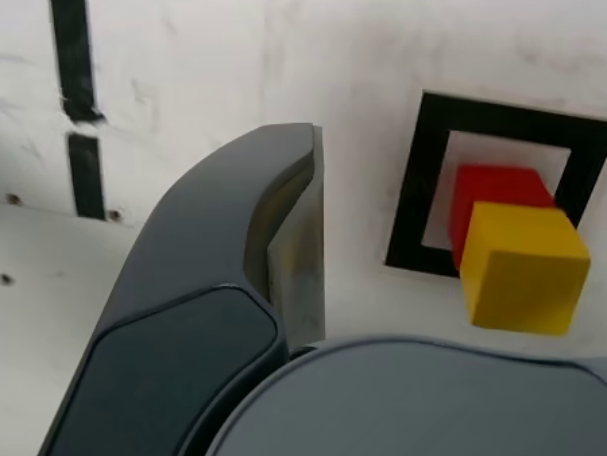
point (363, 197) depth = 287 mm.
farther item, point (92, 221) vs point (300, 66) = Point (92, 221).
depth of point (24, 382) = 402 mm.
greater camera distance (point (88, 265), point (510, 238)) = Point (88, 265).
